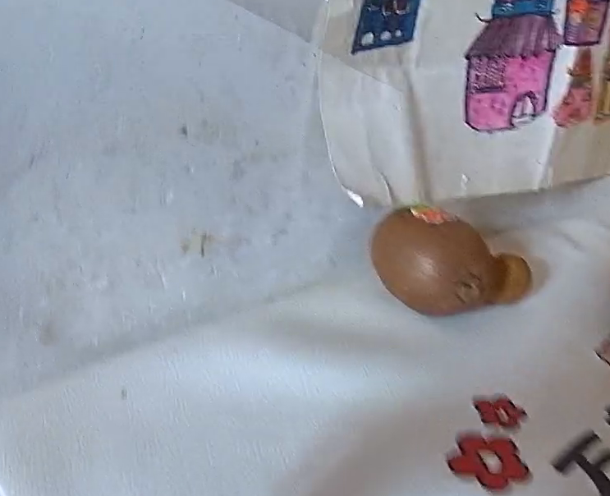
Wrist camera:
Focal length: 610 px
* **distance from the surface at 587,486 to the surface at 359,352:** 11.1 centimeters.
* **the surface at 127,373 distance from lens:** 23.4 centimeters.
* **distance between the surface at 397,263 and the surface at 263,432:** 10.7 centimeters.
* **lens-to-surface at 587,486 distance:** 19.5 centimeters.
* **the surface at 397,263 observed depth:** 28.0 centimeters.
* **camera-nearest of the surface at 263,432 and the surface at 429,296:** The surface at 263,432.
